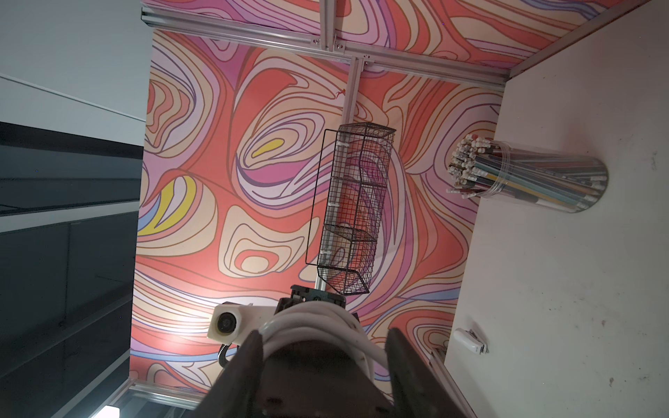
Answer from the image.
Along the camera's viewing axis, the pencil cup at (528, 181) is 339 mm out.
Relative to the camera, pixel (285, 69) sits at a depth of 639 mm.
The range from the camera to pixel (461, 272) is 674 mm.
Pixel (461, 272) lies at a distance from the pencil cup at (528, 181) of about 407 mm.
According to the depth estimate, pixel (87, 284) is 2318 mm from the camera.
